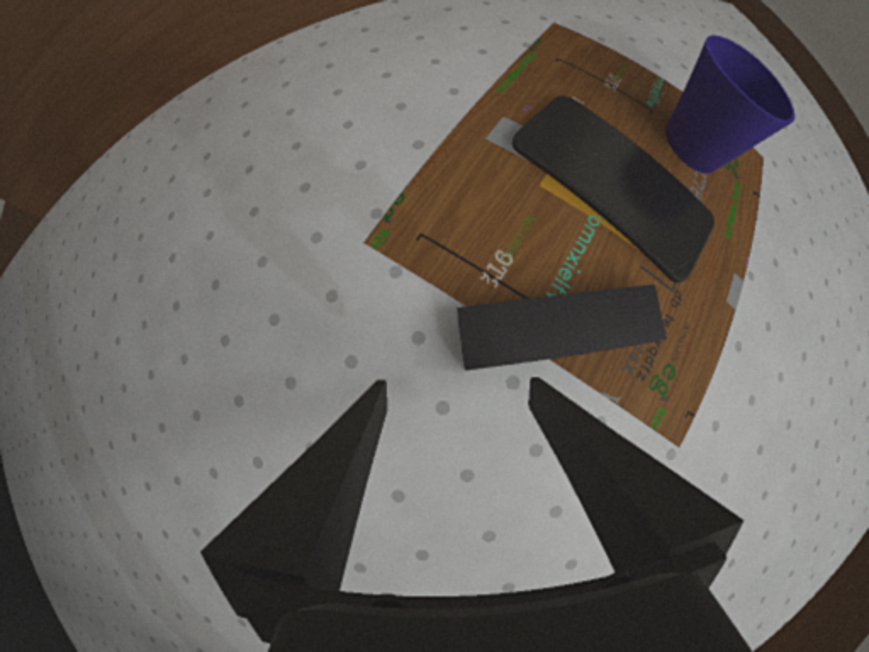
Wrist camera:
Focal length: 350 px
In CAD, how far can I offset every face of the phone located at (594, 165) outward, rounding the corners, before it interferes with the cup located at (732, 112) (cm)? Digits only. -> 2.8
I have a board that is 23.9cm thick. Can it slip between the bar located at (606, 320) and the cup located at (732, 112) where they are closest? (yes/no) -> No
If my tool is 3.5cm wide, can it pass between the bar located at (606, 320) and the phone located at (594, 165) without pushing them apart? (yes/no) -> No
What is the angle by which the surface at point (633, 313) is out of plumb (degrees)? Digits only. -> 90
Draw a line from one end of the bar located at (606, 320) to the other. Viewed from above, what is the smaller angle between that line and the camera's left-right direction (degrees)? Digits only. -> 7
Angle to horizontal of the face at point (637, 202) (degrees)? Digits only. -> 0
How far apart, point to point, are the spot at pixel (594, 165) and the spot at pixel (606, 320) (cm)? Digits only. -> 11.0
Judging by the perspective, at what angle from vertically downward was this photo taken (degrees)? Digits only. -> 9
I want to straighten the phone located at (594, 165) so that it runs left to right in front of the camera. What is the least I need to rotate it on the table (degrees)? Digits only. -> 42
